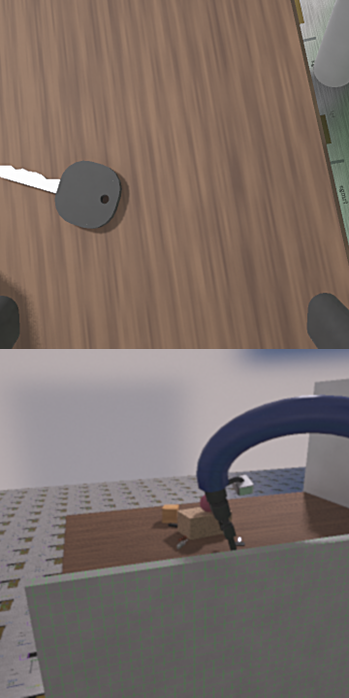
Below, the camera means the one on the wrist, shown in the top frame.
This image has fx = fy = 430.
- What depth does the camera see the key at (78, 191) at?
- About 7.2in from the camera.
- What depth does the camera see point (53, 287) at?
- About 7.1in from the camera.
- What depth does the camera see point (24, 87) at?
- About 7.8in from the camera.
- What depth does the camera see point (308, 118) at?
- About 6.8in from the camera.
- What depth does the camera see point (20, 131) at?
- About 7.7in from the camera.
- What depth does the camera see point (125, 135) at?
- About 7.3in from the camera.
